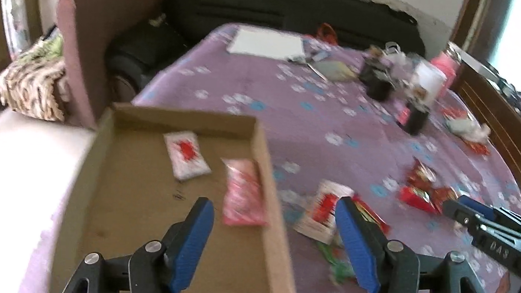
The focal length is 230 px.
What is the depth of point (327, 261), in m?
0.209
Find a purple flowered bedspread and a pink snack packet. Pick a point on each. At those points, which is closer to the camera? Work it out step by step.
Purple flowered bedspread: pixel (322, 120), depth ≈ 37.8 cm
Pink snack packet: pixel (244, 194), depth ≈ 22.8 cm
Compare the depths: 22.8 < 37.8
Closer: pink snack packet
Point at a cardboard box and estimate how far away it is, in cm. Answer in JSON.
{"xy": [270, 187], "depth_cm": 22.3}
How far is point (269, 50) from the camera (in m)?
0.549
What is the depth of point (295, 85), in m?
0.451
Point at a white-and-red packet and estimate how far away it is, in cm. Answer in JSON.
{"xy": [322, 213], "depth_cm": 23.3}
